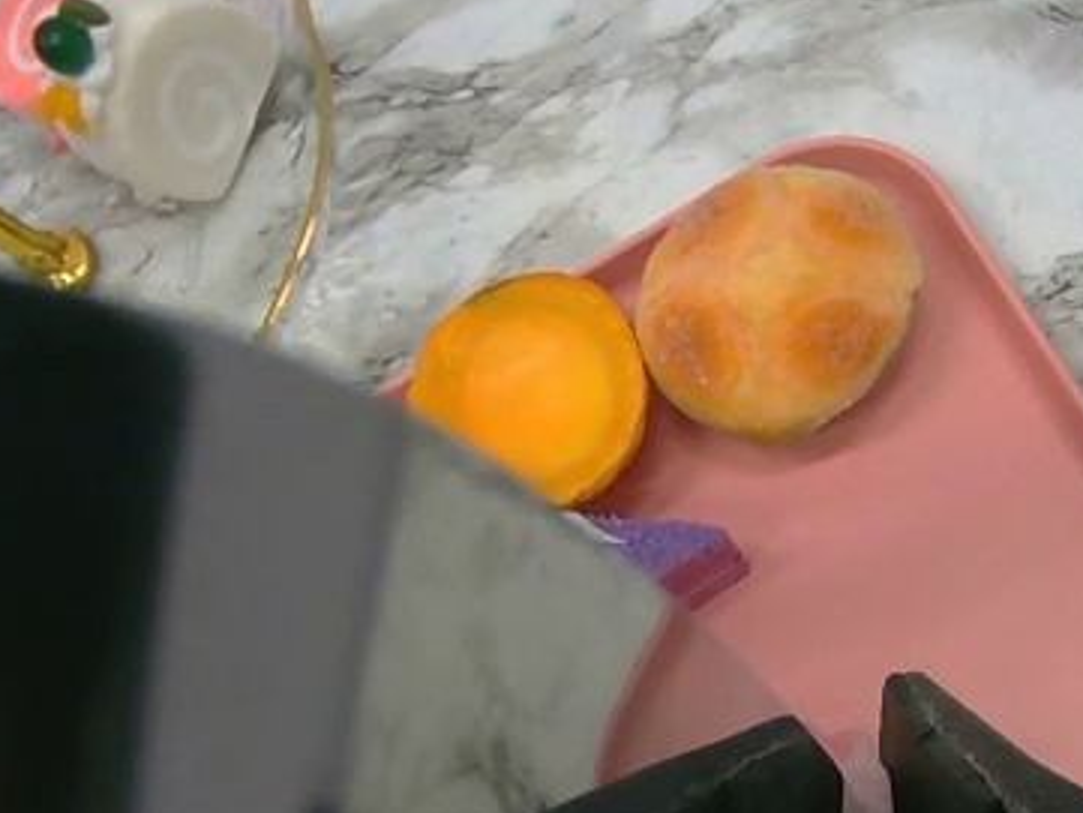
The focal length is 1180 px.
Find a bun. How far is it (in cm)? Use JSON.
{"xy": [781, 304], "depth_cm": 26.1}
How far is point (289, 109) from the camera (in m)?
0.368
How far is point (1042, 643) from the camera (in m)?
0.263
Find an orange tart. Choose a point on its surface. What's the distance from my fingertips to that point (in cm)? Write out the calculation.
Where the fingertips would meet: at (653, 706), depth: about 14.9 cm
Orange tart: at (523, 385), depth: about 27.8 cm
Forward = object depth - fingertip depth = 27.8 - 14.9 = 12.9 cm
Right of the fingertips: about -3.6 cm
Down from the fingertips: about -5.9 cm
Total distance = sqrt(forward^2 + right^2 + down^2) = sqrt(12.9^2 + (-3.6)^2 + (-5.9)^2) = 14.6 cm
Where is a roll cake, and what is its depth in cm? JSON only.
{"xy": [151, 61], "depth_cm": 32.5}
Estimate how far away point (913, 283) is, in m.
0.267
